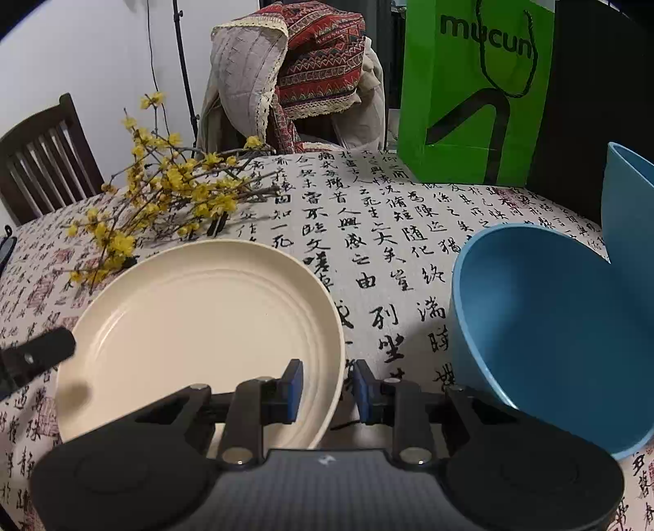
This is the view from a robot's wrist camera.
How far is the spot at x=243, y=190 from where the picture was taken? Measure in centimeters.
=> 30.9
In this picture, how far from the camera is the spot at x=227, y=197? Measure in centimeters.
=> 26.0
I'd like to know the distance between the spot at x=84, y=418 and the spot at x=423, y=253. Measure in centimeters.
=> 29.1
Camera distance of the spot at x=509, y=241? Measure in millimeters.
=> 165
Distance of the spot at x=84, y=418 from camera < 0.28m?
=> yep
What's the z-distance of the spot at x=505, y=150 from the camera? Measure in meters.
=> 0.314
